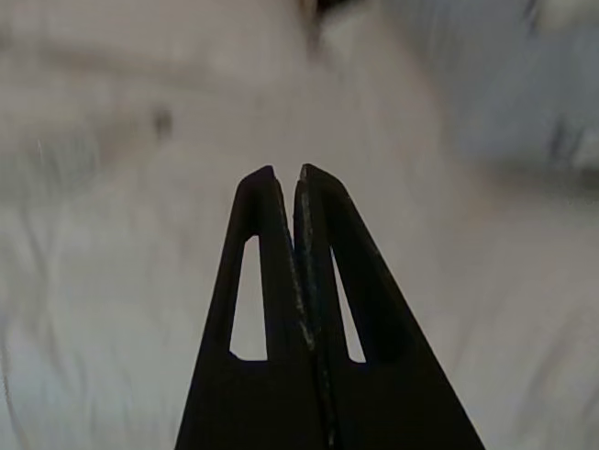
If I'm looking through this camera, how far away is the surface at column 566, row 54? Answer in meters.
0.435 meters
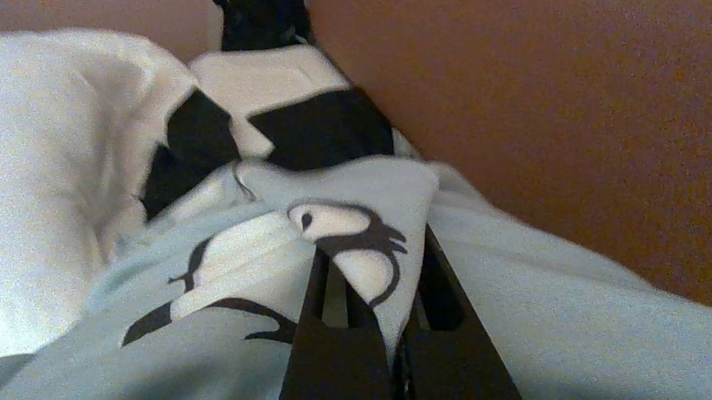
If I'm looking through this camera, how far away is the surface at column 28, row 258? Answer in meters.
0.531 meters
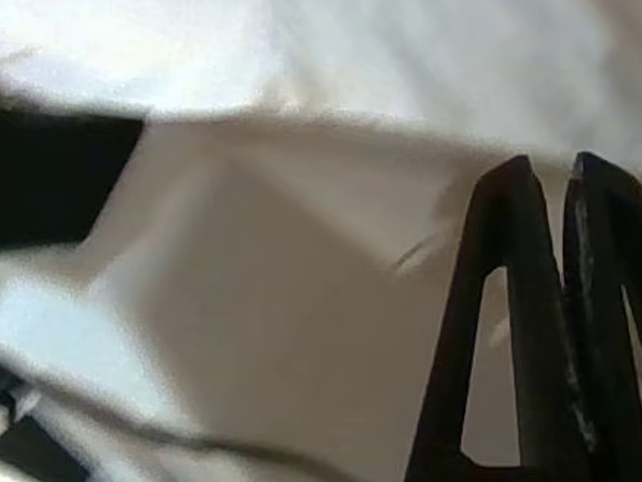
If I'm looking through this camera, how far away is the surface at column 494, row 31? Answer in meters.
0.590 meters
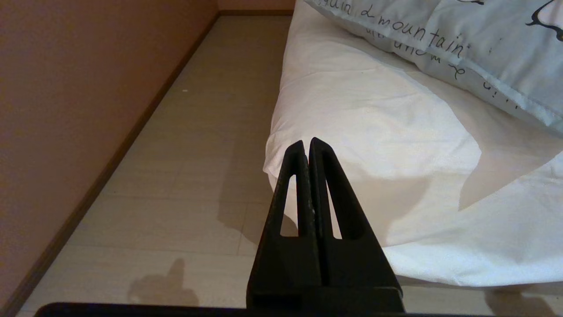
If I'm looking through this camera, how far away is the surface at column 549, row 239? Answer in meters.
0.456 meters
